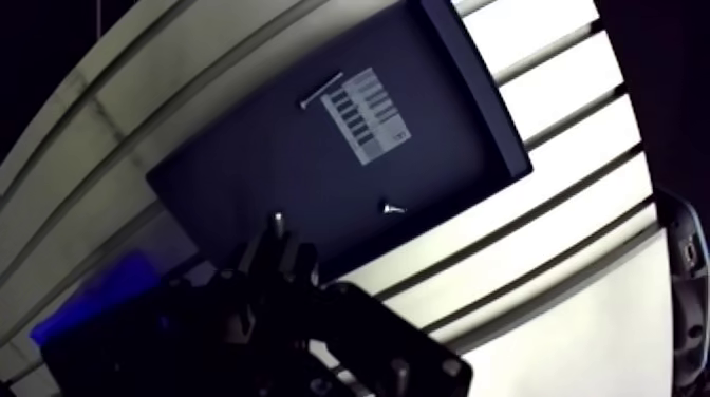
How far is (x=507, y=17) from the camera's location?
219 millimetres

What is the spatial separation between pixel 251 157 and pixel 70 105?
152 mm

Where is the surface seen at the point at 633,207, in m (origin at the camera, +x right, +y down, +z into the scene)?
(0.235, -0.002, 0.277)

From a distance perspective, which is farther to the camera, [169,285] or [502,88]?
[502,88]

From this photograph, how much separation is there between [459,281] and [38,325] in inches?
13.18

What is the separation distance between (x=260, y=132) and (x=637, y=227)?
305mm

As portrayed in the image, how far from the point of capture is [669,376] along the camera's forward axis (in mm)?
340

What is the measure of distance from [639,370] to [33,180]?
618 mm

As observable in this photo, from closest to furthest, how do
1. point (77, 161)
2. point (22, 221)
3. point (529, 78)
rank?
point (529, 78)
point (77, 161)
point (22, 221)

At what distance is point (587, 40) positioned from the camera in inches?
8.73

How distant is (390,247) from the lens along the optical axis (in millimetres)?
253

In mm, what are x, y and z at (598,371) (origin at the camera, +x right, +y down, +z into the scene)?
(250, 163, 328)

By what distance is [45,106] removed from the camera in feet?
0.78

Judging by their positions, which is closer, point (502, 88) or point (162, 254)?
point (502, 88)

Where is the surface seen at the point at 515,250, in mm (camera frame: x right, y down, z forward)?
(123, 31, 286)

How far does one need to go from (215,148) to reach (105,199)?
0.11m

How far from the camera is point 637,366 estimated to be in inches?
12.98

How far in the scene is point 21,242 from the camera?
288 mm

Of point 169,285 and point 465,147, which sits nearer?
point 169,285

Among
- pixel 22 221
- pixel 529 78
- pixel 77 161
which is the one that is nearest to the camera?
pixel 529 78

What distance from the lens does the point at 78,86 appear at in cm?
23.4

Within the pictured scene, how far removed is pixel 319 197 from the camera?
0.26 meters

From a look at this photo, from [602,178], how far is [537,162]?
0.06 m
